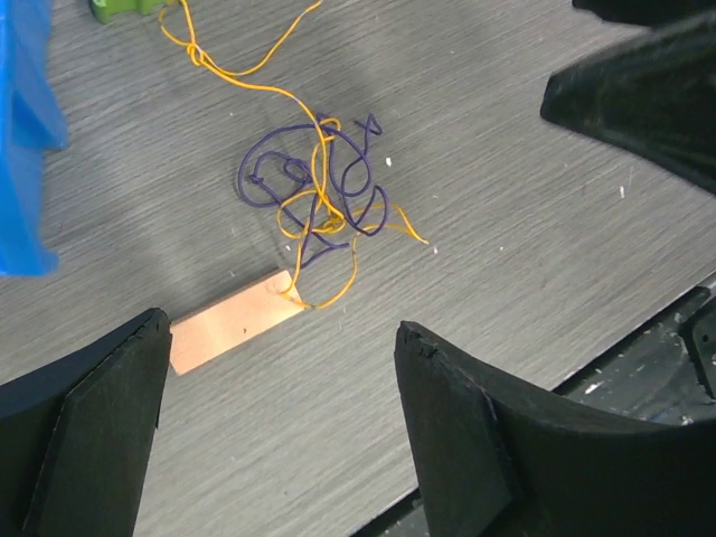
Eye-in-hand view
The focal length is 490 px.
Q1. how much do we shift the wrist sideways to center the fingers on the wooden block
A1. left by 0.033 m

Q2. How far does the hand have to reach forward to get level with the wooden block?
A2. approx. 0.055 m

